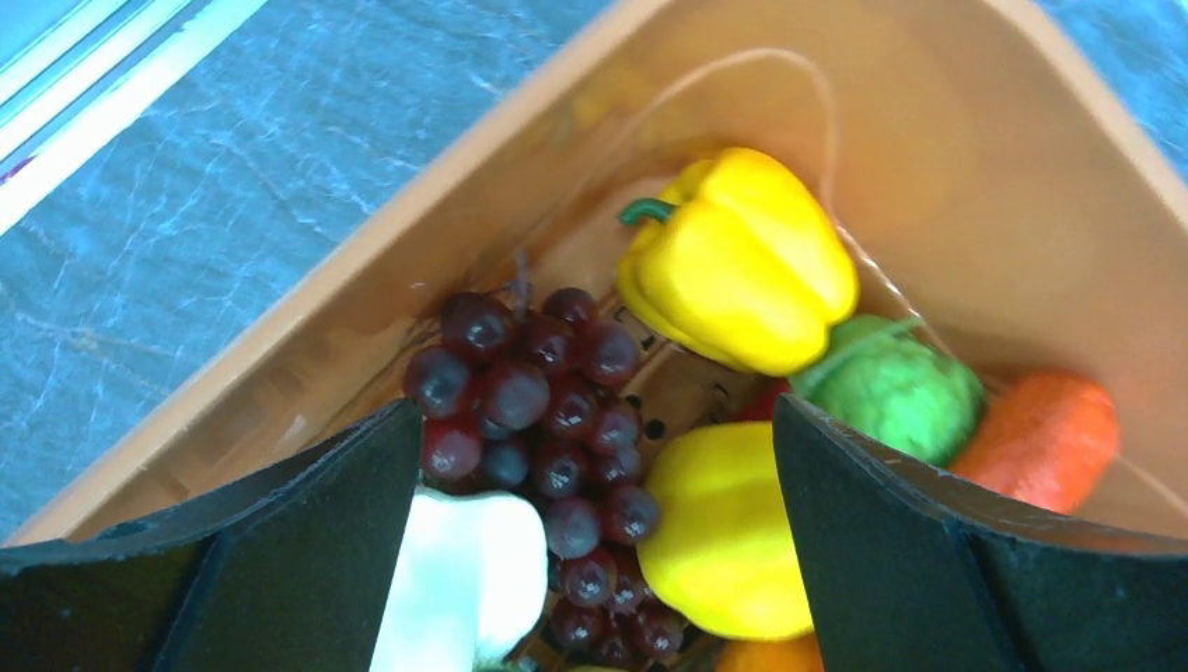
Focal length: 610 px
With columns numbered from the left edge, is the column shift that would bring the carrot @ [1037, 455] to the centre negative or positive?
A) positive
B) negative
B)
Which side of the photo, bottom or top, should a crop start from so that the yellow pepper @ [736, 280] disappears before the carrot @ [1037, 455]?
A) bottom
B) top
B)
Should a gripper that must stay clear of the yellow pepper @ [736, 280] avoid moving left from the carrot @ [1037, 455], as seen by the camera?
A) no
B) yes
B)
